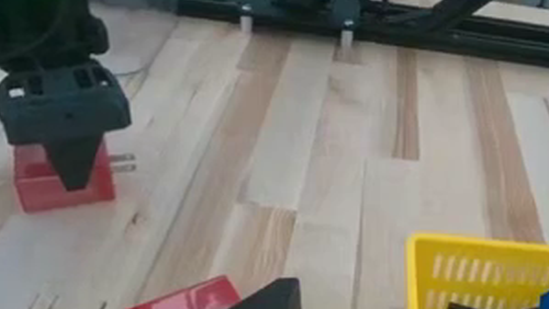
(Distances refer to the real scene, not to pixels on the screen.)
What's the as-the-crow-flies distance from the point at x=465, y=267 to the point at x=463, y=276? Tell me briefly.
=> About 0.6 cm, straight-line.
Give me the range from the camera to the point at x=246, y=179. Tell me briefly.
=> Around 45.3 cm.
Please report the distance between the lens and the point at x=212, y=98. Answer in a sentence.
=> I'd say 54.8 cm.
Find the depth of the point at x=516, y=291. Tell me briefly.
=> Approximately 31.9 cm.
the point at x=366, y=278 further from lens than the point at x=463, y=276
True or false?
=> True
Say which is more distant from the camera: the point at x=465, y=267 or the point at x=454, y=135. Answer in a sentence.
=> That would be the point at x=454, y=135.
How far from the point at x=454, y=135 is the point at x=366, y=278? Answer in a sentence.
=> It's about 20.0 cm.
How much is the distance from the point at x=212, y=98 to the point at x=246, y=179? Answer in a sentence.
=> It comes to 12.1 cm.
